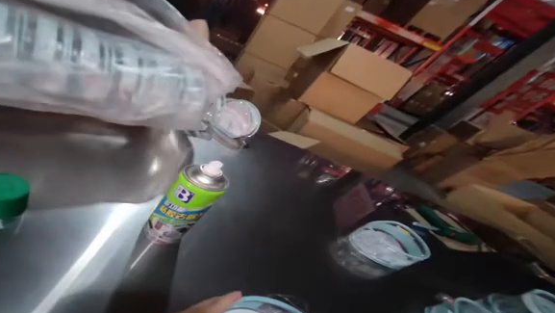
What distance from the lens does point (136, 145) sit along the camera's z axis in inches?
26.75

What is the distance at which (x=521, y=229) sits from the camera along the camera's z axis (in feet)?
5.256

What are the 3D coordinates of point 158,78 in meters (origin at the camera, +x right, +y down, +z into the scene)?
(-0.203, -0.177, 0.520)

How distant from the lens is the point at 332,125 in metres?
2.103

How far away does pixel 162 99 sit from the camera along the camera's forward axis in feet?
1.732

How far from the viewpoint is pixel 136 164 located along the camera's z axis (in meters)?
0.676

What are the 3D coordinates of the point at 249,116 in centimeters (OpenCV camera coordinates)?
(-9.0, -15.1, 93.9)

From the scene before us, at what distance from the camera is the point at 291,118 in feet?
8.083

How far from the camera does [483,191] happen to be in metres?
1.873

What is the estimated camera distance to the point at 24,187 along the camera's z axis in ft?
1.019

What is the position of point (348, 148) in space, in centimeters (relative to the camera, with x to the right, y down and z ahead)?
(36.2, -4.2, 195.8)

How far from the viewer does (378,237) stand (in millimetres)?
732
